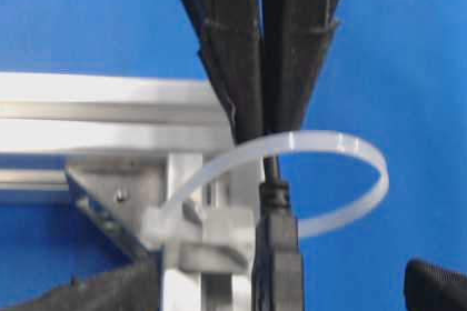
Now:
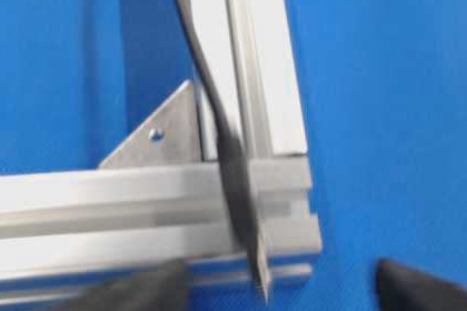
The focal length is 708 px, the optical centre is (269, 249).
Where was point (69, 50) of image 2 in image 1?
out of view
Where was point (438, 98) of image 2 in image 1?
out of view
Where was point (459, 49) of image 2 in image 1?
out of view
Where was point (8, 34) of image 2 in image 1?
out of view
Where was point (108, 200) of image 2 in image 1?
out of view
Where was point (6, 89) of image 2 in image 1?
out of view
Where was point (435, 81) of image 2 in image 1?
out of view
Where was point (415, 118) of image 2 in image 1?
out of view
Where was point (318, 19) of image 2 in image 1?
out of view
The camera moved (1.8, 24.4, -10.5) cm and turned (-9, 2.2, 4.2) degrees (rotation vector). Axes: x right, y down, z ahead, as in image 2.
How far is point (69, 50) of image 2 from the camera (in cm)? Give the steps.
Same point in image 1: out of view, so can't triangulate
Estimated depth ≈ 24.3 cm
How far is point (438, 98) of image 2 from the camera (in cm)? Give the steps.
Same point in image 1: out of view, so can't triangulate
Estimated depth ≈ 25.4 cm
